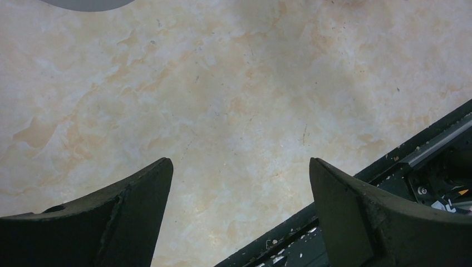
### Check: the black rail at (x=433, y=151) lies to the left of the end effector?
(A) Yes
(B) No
B

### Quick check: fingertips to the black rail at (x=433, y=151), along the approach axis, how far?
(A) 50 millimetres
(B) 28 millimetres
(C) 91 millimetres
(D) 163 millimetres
D

